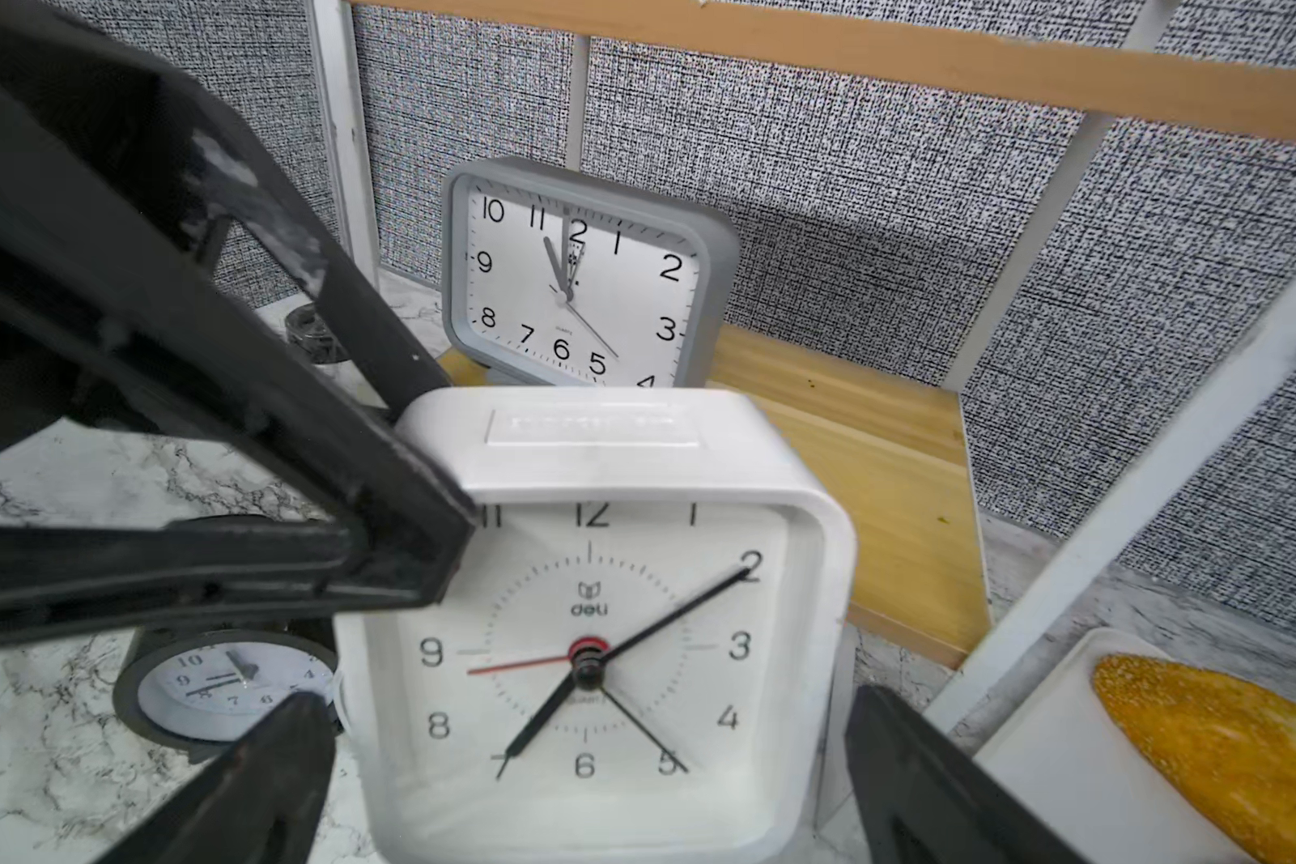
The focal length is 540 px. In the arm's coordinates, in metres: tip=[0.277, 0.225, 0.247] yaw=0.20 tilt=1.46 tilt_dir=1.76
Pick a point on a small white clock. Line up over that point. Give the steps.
Small white clock: at (585, 716)
Spot straight below the gripper: (580, 819)
Error right in the image ~ 0.000 m
Error up in the image ~ 0.009 m
Image right, in the arm's axes = (cos(yaw), sin(yaw)) = (cos(0.20), sin(0.20)) = (0.980, 0.199)
Image up, in the arm's axes = (-sin(yaw), cos(yaw)) = (-0.199, 0.980)
Move = error right * image right + error up * image up = 0.000 * (0.980, 0.199) + 0.009 * (-0.199, 0.980) = (-0.002, 0.009) m
Goal = tip + move = (0.277, 0.225) + (-0.002, 0.009) = (0.275, 0.234) m
Distance to move = sqrt((-0.002)**2 + 0.009**2) = 0.009 m
Already lined up (within 0.02 m)? 0.009 < 0.02, so yes
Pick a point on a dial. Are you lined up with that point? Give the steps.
Dial: at (580, 283)
Spot straight below the gripper: (580, 819)
Error right in the image ~ -0.007 m
Error up in the image ~ 0.209 m
Image right, in the arm's axes = (cos(yaw), sin(yaw)) = (cos(0.20), sin(0.20)) = (0.980, 0.199)
Image up, in the arm's axes = (-sin(yaw), cos(yaw)) = (-0.199, 0.980)
Move = error right * image right + error up * image up = -0.007 * (0.980, 0.199) + 0.209 * (-0.199, 0.980) = (-0.048, 0.203) m
Goal = tip + move = (0.277, 0.225) + (-0.048, 0.203) = (0.229, 0.428) m
Distance to move = sqrt((-0.048)**2 + 0.203**2) = 0.209 m
Lined up (within 0.02 m)? 0.209 >= 0.02, so no
